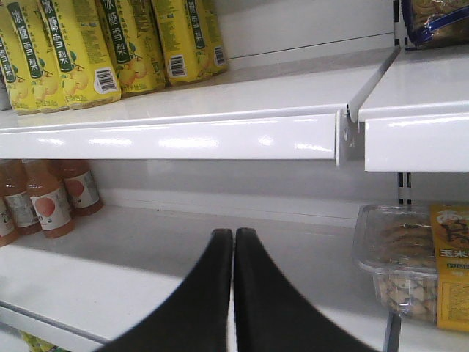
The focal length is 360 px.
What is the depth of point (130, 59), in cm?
48.3
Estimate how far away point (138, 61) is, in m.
0.48
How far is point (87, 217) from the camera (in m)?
0.92
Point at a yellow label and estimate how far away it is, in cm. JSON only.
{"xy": [450, 219], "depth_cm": 43.9}
